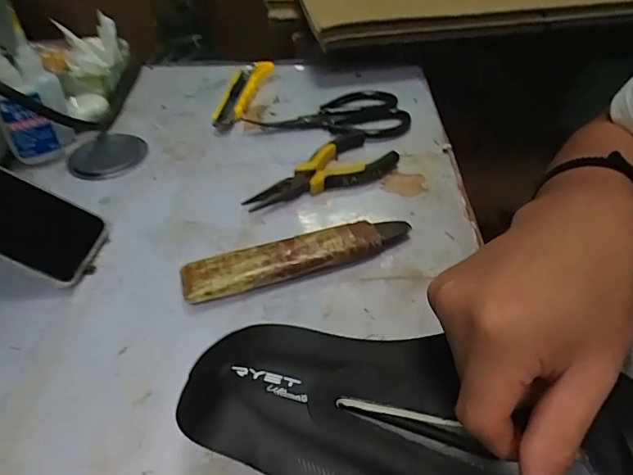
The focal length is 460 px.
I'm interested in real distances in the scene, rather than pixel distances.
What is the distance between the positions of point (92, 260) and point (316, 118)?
288mm

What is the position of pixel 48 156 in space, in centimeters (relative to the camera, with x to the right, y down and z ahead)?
(-28.9, -8.8, 50.0)

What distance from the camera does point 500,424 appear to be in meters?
0.199

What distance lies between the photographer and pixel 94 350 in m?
0.326

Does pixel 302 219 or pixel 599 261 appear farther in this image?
pixel 302 219

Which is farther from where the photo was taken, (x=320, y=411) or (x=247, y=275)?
(x=247, y=275)

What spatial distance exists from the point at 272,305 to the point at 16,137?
1.131 ft

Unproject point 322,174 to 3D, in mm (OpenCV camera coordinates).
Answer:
(5, -60, 436)

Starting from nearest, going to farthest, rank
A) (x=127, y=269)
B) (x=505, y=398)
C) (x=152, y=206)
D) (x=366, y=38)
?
(x=505, y=398) < (x=127, y=269) < (x=152, y=206) < (x=366, y=38)

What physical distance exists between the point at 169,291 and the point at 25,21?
1.658 feet

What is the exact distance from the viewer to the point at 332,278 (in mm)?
366

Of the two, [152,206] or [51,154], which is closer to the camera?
[152,206]

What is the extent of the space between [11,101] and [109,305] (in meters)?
0.256

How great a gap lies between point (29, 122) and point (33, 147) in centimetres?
2.7

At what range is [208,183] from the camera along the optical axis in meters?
0.463

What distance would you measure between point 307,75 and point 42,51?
1.124ft

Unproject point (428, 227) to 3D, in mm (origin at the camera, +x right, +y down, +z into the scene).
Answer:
(98, -9, 403)

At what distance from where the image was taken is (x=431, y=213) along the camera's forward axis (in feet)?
1.381

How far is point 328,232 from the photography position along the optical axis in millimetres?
381

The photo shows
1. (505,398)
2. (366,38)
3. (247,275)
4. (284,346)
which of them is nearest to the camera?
(505,398)

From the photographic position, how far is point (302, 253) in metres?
0.363

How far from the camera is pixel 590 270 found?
20.9 centimetres

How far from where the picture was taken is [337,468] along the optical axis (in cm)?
21.5
